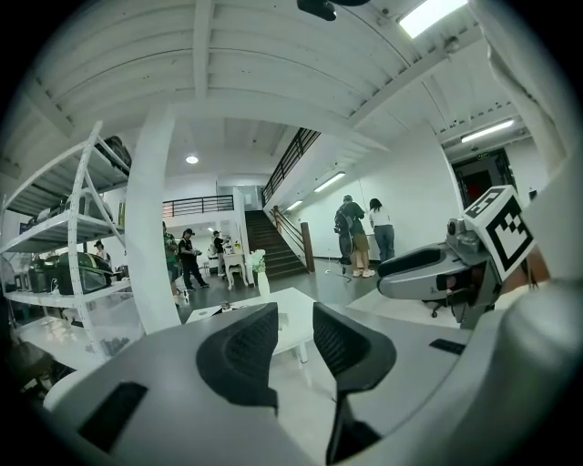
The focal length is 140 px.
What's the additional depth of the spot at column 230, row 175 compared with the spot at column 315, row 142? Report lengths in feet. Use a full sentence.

The depth of the spot at column 230, row 175 minus the depth of the spot at column 315, row 142 comes out to 12.4 feet.

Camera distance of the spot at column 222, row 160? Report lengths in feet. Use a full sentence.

The spot at column 222, row 160 sits 18.3 feet from the camera.

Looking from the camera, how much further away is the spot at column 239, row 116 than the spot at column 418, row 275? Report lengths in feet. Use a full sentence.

The range offset of the spot at column 239, row 116 beyond the spot at column 418, row 275 is 3.7 feet.

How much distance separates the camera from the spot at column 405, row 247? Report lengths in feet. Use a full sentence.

The depth of the spot at column 405, row 247 is 7.5 feet.

